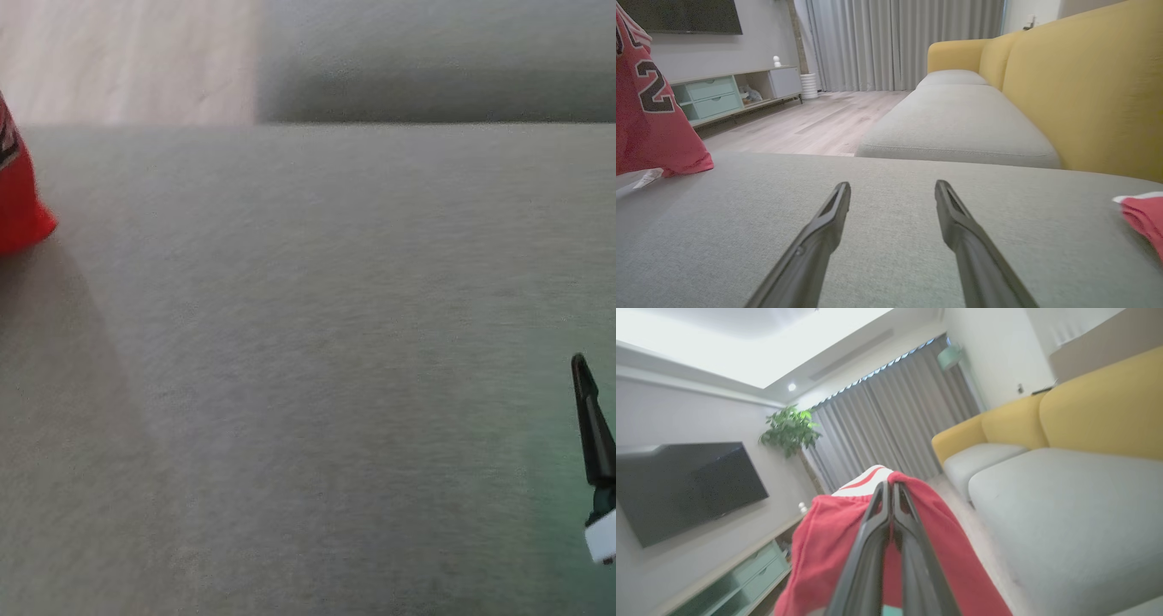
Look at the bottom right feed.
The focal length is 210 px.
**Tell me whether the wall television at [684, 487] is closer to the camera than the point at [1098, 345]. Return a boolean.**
False

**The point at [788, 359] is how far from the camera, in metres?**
2.752 metres.

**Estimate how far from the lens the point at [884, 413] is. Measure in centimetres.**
364.4 centimetres.

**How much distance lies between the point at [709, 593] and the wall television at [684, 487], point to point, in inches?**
33.5 inches.

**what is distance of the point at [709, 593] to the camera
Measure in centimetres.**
145.4 centimetres.

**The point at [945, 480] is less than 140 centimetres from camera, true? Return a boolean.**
False

